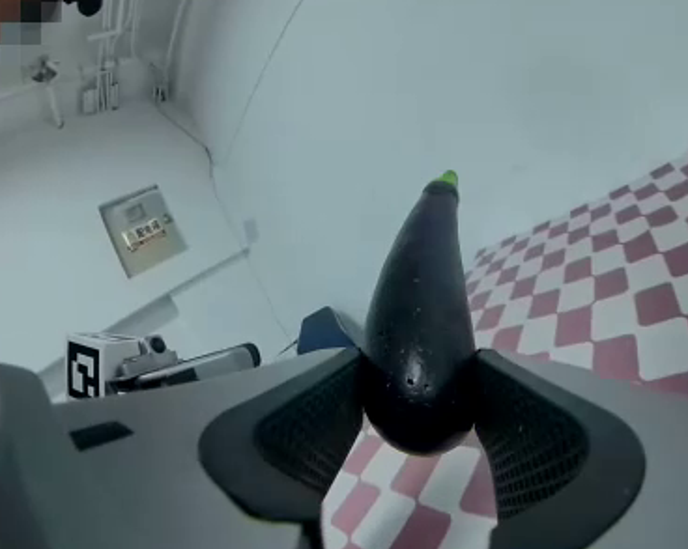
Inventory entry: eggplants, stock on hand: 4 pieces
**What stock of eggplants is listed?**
The inventory lists 4 pieces.

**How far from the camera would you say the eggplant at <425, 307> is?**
Around 11.2 cm.

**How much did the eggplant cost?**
The photo doesn't show what the eggplant cost, so I can't tell.

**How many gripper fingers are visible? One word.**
Two

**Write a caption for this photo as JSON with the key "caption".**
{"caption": "A gripper holds a dark eggplant above a red and white checkered surface."}

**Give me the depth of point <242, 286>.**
The depth is 242.4 cm.

